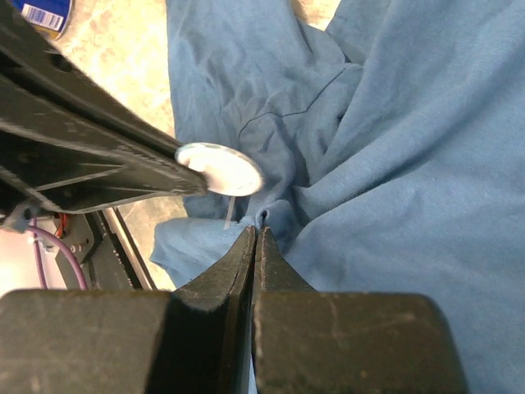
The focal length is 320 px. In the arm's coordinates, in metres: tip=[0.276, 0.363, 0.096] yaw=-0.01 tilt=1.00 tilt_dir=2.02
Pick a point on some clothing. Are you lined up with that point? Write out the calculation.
Clothing: pixel (380, 122)
Going straight down, the gripper lands at: (300, 227)
Error right in the image ≈ 0.037 m
Error up in the image ≈ 0.058 m
Image right, in the arm's axes = (cos(yaw), sin(yaw)) = (cos(-0.01), sin(-0.01)) = (1.000, -0.010)
Image up, in the arm's axes = (-sin(yaw), cos(yaw)) = (0.010, 1.000)
Move = error right × image right + error up × image up = 0.037 × (1.000, -0.010) + 0.058 × (0.010, 1.000) = (0.038, 0.058) m
Goal = tip + move = (0.276, 0.363) + (0.038, 0.058) = (0.314, 0.421) m
Length of the move = √(0.038² + 0.058²) = 0.069 m
Lined up (within 0.02 m)? 0.069 ≥ 0.02, so no
